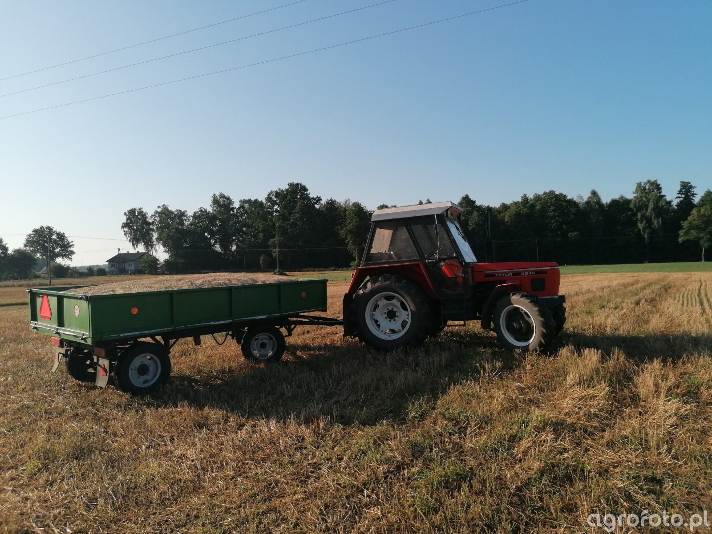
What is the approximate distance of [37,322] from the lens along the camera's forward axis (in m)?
6.80

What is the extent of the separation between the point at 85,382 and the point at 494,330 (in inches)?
237

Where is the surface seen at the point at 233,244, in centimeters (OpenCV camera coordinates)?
(-2026, -365, 7525)

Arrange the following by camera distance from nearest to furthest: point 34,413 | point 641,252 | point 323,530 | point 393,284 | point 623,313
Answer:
point 323,530 < point 34,413 < point 393,284 < point 623,313 < point 641,252

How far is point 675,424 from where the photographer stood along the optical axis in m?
3.96

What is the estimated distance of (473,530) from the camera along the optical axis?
9.25ft

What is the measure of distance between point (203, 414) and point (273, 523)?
7.44 feet

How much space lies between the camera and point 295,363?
22.9 feet

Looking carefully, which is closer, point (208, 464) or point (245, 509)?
point (245, 509)

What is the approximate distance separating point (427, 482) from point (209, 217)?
261 ft

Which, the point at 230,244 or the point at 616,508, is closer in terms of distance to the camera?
the point at 616,508

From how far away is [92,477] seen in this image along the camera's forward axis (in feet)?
11.8

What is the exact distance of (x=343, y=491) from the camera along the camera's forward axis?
3285mm

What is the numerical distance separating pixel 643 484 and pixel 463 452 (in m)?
1.26

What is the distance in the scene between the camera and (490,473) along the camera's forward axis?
338cm

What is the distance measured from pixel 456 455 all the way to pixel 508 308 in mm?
3053

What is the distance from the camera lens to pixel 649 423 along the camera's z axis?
396 cm

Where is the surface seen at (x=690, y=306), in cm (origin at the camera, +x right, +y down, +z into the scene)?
(829, 99, 1123)

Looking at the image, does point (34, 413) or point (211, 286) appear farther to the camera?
point (211, 286)

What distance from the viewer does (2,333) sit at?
11398 mm

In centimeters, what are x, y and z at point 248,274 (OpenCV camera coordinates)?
(-224, 16, 944)

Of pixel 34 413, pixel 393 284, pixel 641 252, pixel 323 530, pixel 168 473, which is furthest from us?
pixel 641 252

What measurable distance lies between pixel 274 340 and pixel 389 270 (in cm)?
222
